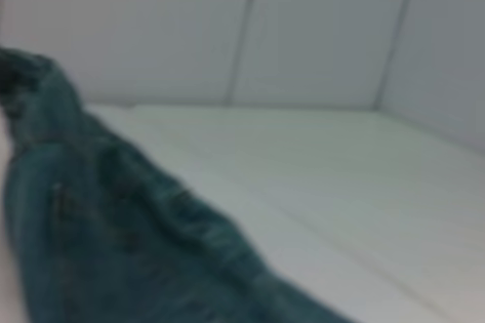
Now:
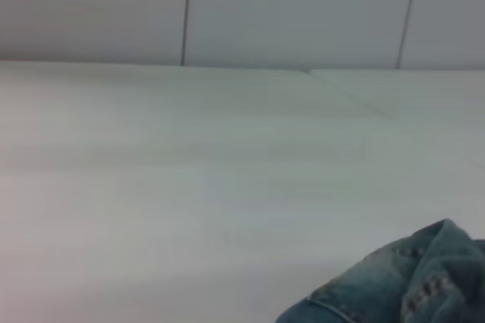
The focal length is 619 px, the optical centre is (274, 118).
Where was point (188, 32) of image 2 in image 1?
out of view
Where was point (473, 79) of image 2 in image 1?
[301, 115]
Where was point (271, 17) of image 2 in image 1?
[91, 47]
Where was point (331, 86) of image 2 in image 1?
[155, 121]
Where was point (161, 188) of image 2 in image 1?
out of view
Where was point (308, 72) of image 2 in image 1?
[133, 105]
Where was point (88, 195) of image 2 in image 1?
out of view
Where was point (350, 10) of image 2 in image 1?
[178, 43]
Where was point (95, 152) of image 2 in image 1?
out of view
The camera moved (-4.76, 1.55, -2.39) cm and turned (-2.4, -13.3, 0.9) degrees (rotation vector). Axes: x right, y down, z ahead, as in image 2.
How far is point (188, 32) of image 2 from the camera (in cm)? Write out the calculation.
Match in image 1: out of view, so can't triangulate
Estimated depth ≈ 91.3 cm
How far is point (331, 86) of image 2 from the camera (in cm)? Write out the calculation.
Match in image 1: (155, 121)
Lens distortion: small
Corrected for the turn = (155, 121) rotated by (2.4, 13.3, -0.9) degrees = (300, 96)
Parallax in x = 300 - 331 = -31 px
Pixels from centre = 300 - 274 = 26 px
Depth = (focal length * move right - pixels from centre * move ahead) / parallax = (619 * (-4.76) - 26 * (-2.39)) / (-31) = (-2946.44 - (-62.14)) / (-31) = -2884.3 / (-31) = 93.0 cm
